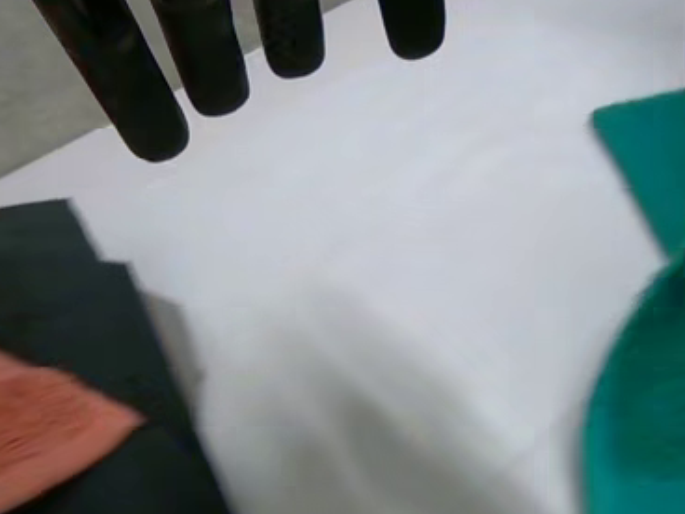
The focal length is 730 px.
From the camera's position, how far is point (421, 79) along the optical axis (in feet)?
1.610

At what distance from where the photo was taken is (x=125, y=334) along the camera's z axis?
0.979ft

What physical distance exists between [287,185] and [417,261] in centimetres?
13.5

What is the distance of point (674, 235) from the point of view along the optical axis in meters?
0.280

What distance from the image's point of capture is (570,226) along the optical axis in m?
0.305

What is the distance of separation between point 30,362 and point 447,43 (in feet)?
1.203

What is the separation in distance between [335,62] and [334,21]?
0.378ft

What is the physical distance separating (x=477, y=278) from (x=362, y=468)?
0.319 ft

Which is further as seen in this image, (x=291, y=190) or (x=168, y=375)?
(x=291, y=190)

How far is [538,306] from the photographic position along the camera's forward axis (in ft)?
0.896

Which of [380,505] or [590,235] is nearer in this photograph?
[380,505]

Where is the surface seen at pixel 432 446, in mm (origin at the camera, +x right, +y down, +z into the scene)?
(30, 63, 239)

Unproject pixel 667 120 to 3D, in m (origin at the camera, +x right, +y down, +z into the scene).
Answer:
(0.159, -0.067, 0.345)

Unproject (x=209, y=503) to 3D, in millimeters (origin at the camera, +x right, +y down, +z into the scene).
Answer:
(-44, 82, 244)

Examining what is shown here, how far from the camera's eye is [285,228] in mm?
392

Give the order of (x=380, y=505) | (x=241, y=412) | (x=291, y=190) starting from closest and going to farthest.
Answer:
(x=380, y=505)
(x=241, y=412)
(x=291, y=190)

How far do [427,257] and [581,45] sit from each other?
0.693 ft

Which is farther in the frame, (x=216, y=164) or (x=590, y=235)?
(x=216, y=164)

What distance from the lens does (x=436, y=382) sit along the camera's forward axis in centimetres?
26.1

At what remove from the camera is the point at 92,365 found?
281mm

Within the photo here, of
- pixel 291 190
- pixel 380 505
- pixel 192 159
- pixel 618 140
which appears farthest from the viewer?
pixel 192 159

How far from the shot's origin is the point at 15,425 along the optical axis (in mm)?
244
